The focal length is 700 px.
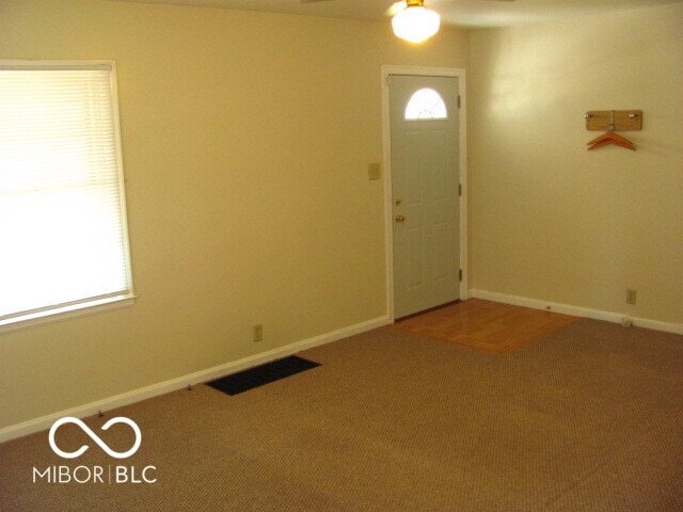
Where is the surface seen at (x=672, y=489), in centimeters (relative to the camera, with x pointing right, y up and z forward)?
(147, -103, 311)

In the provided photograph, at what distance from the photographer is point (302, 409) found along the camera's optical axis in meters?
4.15

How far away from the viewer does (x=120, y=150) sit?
4066mm

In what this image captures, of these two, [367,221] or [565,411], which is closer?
[565,411]

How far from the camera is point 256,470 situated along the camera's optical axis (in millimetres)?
3420

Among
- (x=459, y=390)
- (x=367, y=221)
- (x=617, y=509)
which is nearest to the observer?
(x=617, y=509)

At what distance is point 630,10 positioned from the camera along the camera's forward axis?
16.9 feet

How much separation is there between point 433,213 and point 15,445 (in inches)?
147

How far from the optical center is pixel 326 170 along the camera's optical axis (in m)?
5.16

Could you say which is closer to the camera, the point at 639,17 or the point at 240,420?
the point at 240,420

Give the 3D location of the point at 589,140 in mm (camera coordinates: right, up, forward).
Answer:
(1965, 917, 5559)

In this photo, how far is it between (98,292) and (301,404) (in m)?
1.36

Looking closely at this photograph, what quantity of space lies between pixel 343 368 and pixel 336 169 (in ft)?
4.86

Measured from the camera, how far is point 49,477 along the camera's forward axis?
3430 mm

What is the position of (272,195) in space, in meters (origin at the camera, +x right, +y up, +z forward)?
(-0.48, 0.42, 4.86)

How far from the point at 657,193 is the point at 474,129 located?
1.74 m

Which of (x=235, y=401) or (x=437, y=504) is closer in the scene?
(x=437, y=504)

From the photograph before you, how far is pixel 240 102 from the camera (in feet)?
15.1

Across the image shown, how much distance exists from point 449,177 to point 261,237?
2.12m

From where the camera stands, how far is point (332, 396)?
4.33 meters

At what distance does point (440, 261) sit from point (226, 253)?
228cm

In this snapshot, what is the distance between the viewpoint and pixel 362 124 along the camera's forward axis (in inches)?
211

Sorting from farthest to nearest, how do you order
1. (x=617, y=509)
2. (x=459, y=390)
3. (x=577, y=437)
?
(x=459, y=390) → (x=577, y=437) → (x=617, y=509)
